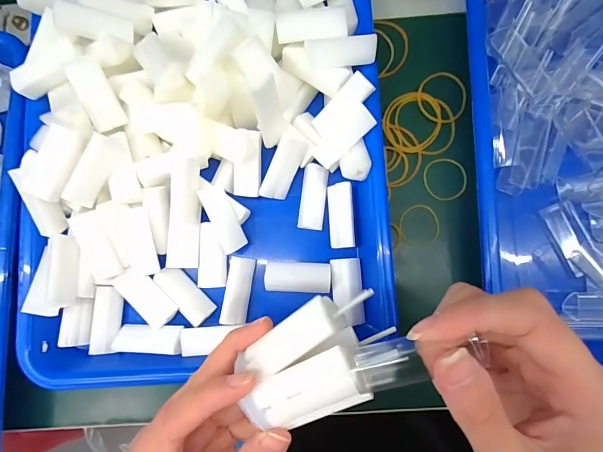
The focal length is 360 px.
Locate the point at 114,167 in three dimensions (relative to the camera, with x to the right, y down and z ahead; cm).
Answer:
(-12.3, -3.9, 23.7)

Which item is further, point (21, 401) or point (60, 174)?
point (21, 401)

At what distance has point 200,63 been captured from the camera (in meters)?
0.221

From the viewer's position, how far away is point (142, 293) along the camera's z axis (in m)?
0.245

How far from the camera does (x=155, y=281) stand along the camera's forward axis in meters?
0.248

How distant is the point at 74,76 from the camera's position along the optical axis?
9.00 inches

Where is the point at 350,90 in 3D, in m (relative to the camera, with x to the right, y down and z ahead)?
(0.032, -0.089, 0.232)

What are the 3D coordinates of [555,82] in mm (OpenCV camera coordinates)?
(178, -101, 248)

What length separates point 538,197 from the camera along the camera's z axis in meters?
0.259

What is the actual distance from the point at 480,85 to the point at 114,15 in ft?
0.831

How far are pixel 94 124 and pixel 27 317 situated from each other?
13.4cm

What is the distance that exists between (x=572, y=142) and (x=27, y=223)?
0.379 metres

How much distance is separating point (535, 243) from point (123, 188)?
11.66 inches

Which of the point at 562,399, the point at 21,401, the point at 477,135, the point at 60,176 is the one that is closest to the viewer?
the point at 562,399

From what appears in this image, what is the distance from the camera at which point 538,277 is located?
0.272 metres

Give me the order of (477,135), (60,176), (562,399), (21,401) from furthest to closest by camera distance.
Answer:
(21,401)
(477,135)
(60,176)
(562,399)

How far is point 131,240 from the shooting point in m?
0.243

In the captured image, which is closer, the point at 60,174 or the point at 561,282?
the point at 60,174

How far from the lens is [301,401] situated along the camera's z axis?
0.158 meters

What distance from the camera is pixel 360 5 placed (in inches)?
9.92

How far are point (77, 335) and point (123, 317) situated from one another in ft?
0.099

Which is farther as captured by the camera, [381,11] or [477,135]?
[381,11]

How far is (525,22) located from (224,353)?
297 millimetres
